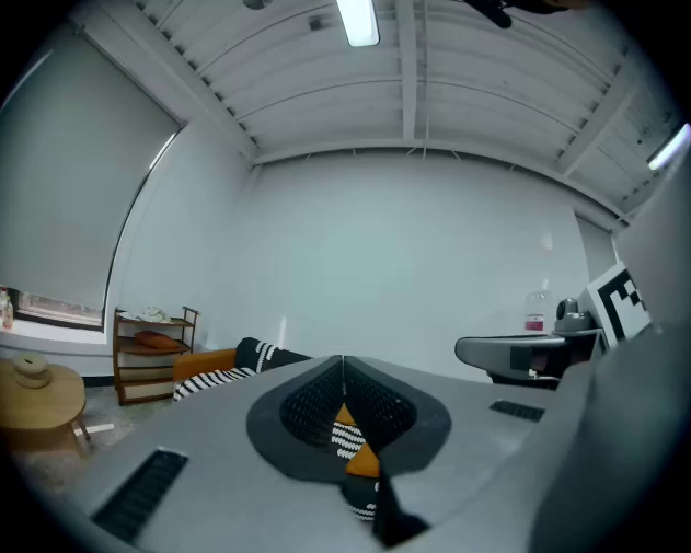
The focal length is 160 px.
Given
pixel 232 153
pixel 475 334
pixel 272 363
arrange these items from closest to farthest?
pixel 475 334 → pixel 272 363 → pixel 232 153

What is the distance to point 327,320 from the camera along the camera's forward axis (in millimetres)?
1219

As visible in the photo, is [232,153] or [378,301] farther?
[232,153]

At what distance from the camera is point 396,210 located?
130.9cm

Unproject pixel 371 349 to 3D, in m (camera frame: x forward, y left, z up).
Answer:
(1.108, -0.186, -0.521)

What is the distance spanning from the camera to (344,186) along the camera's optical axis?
146.7 centimetres

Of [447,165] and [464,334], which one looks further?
[447,165]

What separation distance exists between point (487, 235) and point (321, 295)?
1451 mm

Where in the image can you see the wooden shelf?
(152, 353)

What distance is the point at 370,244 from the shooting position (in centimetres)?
128.8

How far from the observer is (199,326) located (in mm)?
1332

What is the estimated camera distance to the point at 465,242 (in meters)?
1.13

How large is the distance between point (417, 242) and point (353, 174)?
36.52 inches

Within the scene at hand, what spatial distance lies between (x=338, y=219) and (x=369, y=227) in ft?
0.92

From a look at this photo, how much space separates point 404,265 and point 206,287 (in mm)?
1883

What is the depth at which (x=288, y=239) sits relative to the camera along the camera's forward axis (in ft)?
4.75

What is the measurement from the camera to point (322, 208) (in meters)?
1.45

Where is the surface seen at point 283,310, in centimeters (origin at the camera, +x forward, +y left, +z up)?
(130.4, 51.6, -28.2)
